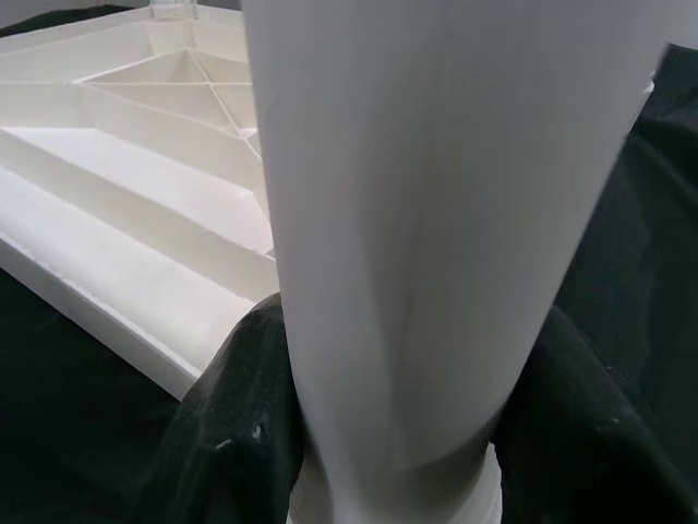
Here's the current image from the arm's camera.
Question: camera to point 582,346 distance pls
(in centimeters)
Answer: 6.1

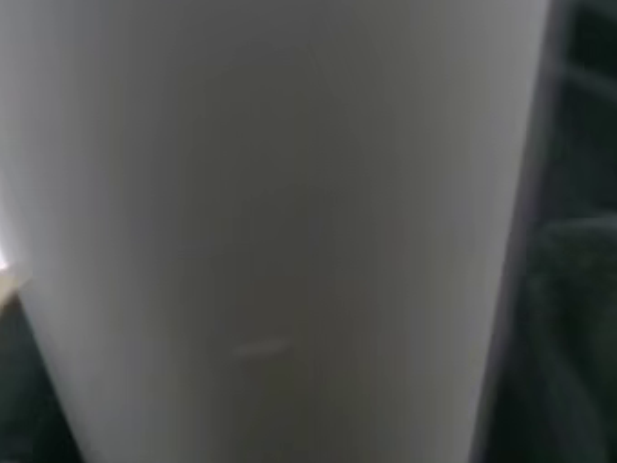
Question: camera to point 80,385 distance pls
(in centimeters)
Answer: 6.2

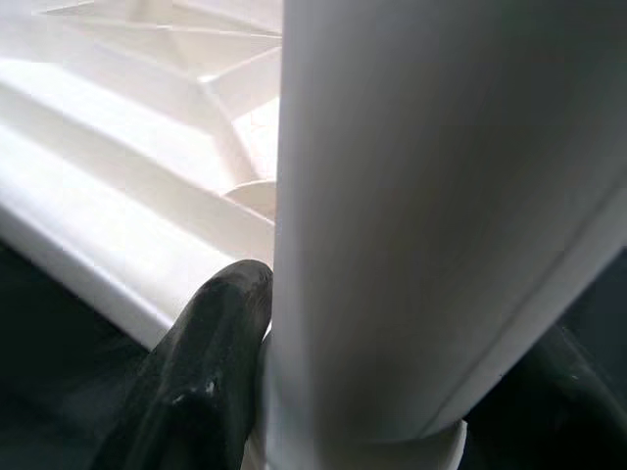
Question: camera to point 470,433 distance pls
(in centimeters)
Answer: 6.2

